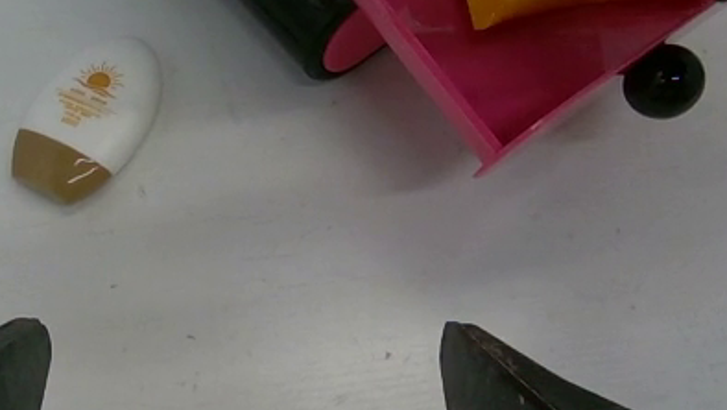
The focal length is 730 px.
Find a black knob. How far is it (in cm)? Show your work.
Pixel: (668, 82)
Edges: (642, 59), (690, 108)
Size in pixels = sqrt((690 - 642)^2 + (108 - 59)^2) = 69 px
True size: about 2.8 cm
Distance = focal length * true size / size in pixels = 730 * 2.8 / 69 = 29.6 cm
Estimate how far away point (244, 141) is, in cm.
38.3
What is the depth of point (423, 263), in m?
0.359
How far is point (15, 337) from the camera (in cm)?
13.4
